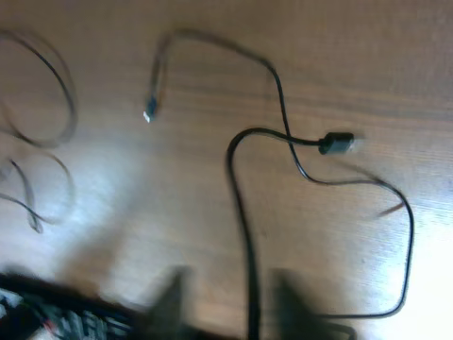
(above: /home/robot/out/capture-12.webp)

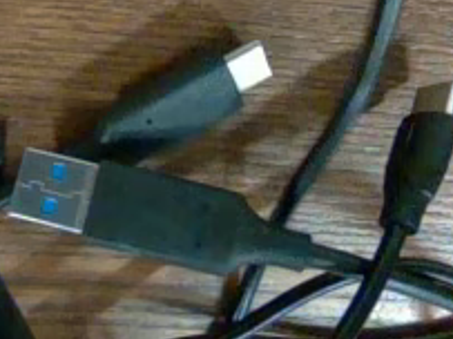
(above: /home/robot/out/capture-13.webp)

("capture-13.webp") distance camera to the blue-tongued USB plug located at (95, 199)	4.8 inches
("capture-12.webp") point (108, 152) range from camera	15.5 inches
